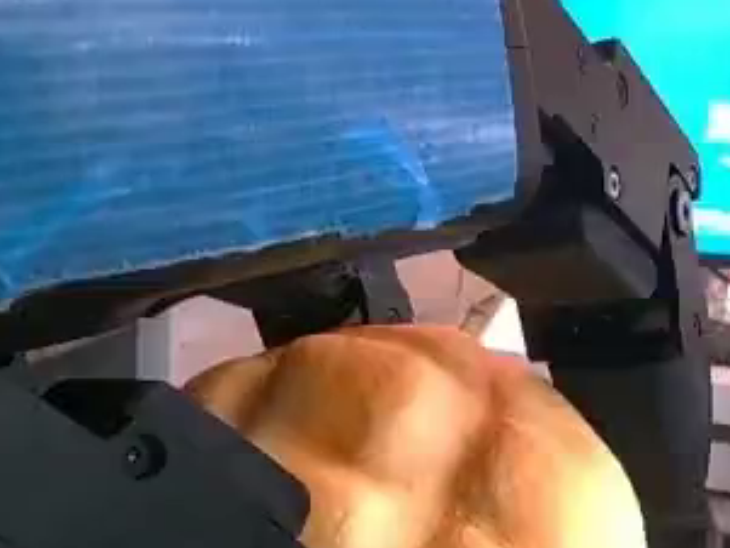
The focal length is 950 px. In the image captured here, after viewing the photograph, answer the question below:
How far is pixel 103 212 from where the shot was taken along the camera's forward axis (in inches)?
2.53

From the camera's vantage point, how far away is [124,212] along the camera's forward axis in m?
0.065

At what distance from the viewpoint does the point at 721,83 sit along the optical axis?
1166mm

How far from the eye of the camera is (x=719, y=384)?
107.5cm

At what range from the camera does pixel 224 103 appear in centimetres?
6.8

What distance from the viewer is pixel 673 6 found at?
116.2 centimetres

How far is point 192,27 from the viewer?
0.067 m

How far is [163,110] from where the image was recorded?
66 mm
